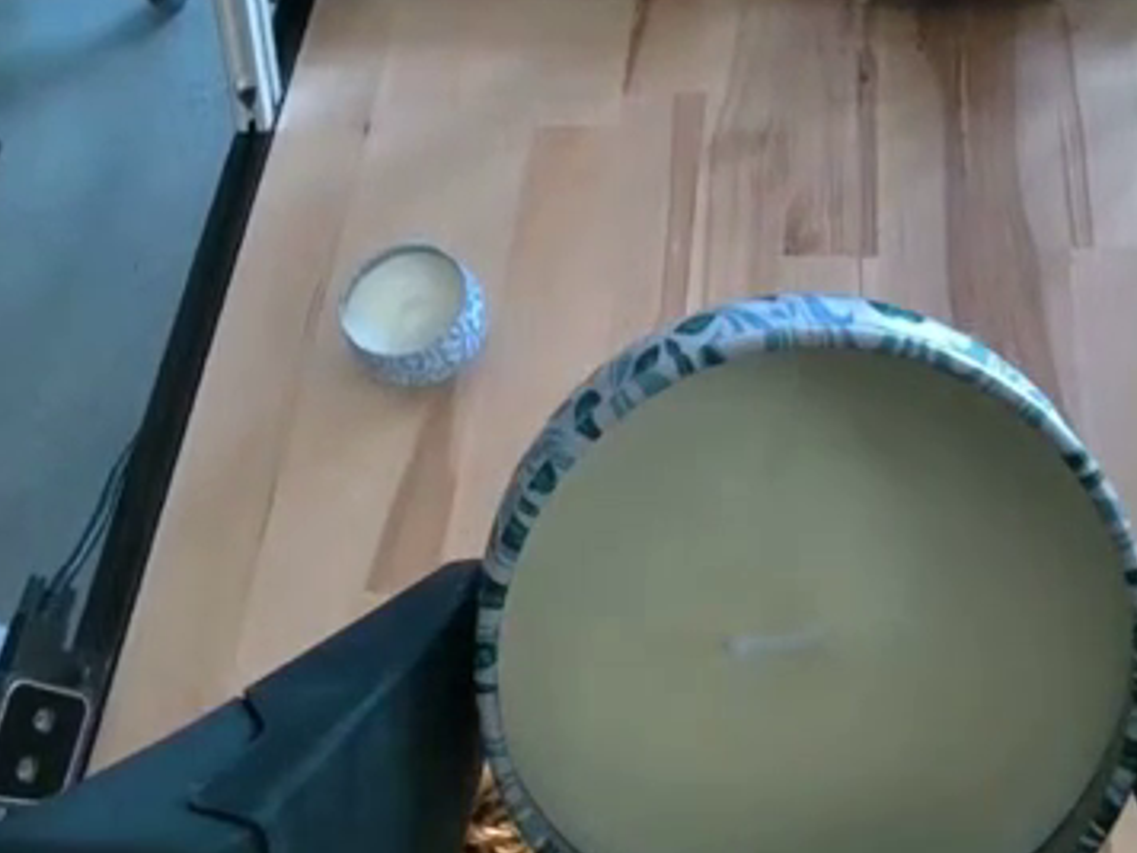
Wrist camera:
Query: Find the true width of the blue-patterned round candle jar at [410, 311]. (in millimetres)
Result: 68 mm
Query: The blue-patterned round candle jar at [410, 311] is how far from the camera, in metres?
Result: 0.463 m
